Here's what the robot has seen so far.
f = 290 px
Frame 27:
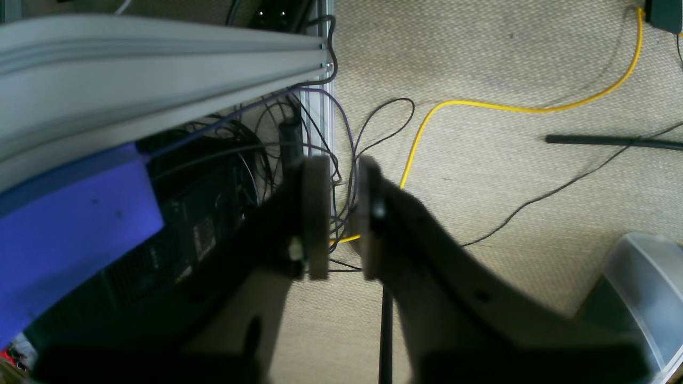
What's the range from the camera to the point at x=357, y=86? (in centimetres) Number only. 59.4
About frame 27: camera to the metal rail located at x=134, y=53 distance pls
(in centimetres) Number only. 14.7
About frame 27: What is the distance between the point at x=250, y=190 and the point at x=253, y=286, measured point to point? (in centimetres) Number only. 64.8
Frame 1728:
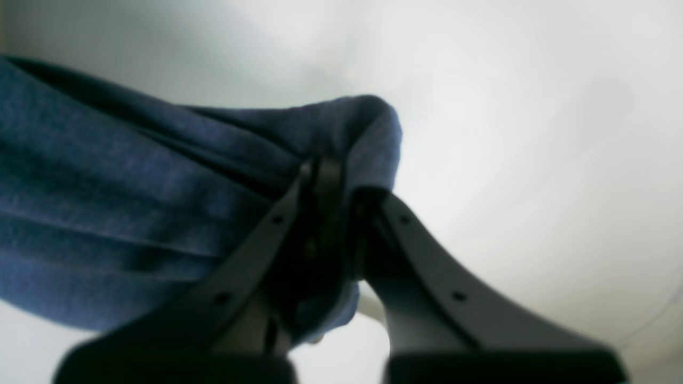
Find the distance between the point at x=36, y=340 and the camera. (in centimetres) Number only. 41.9
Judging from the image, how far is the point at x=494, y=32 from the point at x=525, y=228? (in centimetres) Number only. 29.7
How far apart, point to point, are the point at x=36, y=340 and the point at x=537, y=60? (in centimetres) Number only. 77.4
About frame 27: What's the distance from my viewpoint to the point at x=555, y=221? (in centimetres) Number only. 65.4
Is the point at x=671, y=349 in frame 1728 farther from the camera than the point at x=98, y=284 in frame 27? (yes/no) Yes
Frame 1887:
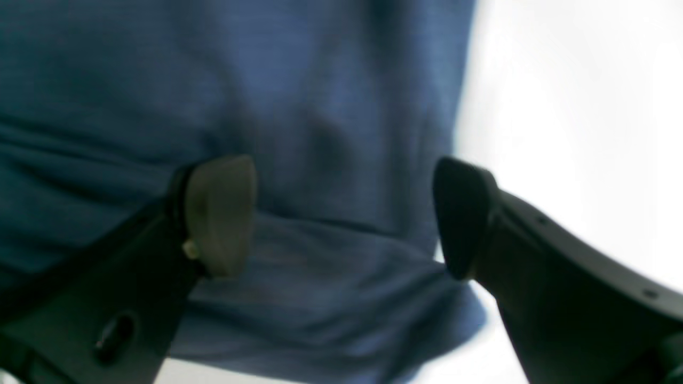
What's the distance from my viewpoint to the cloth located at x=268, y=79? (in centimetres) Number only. 16.9
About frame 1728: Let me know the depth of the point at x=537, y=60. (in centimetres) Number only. 33.6
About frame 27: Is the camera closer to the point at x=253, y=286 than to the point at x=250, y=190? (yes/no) Yes
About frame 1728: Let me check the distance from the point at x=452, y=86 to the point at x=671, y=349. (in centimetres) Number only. 76.0
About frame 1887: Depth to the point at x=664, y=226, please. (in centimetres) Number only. 21.6
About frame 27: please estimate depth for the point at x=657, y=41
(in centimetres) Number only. 48.5
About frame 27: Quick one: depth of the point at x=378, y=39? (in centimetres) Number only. 55.2
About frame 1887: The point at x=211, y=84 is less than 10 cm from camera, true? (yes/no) No
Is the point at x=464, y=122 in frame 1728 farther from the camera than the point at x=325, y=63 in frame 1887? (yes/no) Yes
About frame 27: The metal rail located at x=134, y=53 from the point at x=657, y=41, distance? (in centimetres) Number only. 74.9
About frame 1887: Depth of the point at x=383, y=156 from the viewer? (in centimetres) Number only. 18.1
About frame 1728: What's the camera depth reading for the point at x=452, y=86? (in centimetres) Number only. 35.3
